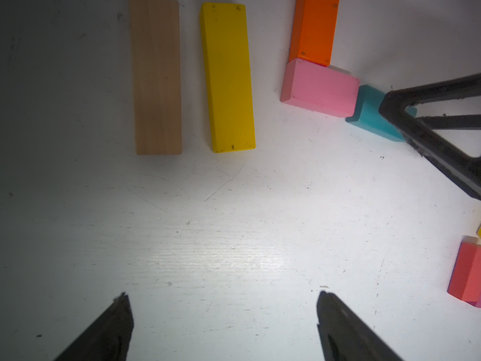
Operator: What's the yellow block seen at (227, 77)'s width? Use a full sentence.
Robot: A grasp on the yellow block seen at (227, 77) requires a jaw opening of about 3.1 centimetres.
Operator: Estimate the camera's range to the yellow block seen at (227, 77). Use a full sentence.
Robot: The estimated depth of the yellow block seen at (227, 77) from the camera is 15.3 centimetres.
